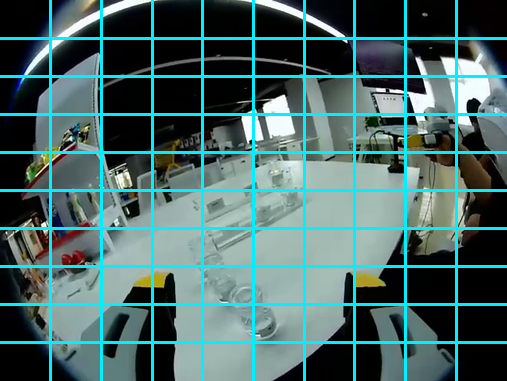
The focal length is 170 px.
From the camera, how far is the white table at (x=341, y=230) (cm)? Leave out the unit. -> 36.2
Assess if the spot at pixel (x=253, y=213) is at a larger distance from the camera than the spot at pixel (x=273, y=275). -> yep
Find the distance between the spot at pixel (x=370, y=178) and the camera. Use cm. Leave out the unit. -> 60.6
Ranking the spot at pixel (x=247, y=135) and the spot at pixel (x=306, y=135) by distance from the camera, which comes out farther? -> spot at pixel (x=247, y=135)
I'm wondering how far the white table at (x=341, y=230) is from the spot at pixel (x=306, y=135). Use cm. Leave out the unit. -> 449.7
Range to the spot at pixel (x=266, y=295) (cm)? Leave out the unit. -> 25.0
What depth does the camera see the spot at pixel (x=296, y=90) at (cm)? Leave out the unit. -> 395.0
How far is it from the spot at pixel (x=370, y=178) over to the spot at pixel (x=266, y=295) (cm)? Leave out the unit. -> 63.5
